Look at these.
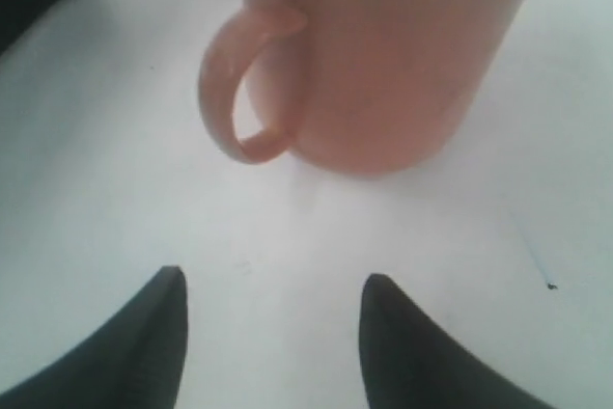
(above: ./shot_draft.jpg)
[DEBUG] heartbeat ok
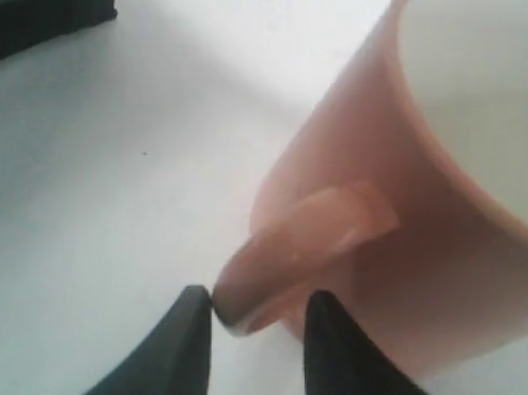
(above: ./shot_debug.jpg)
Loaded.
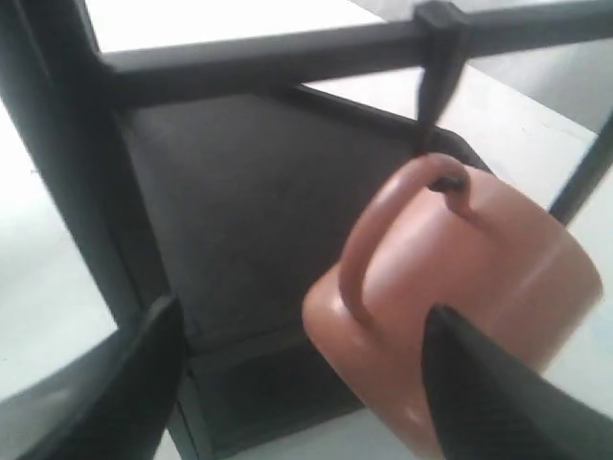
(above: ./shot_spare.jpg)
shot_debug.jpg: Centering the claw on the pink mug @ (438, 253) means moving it 3.4 centimetres right and 2.5 centimetres up.
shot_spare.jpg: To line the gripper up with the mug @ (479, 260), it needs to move 6.0 centimetres right.
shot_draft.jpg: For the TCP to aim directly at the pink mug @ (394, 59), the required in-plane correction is 2.9 centimetres right and 5.7 centimetres up.
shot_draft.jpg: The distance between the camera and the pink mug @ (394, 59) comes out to 13.6 centimetres.
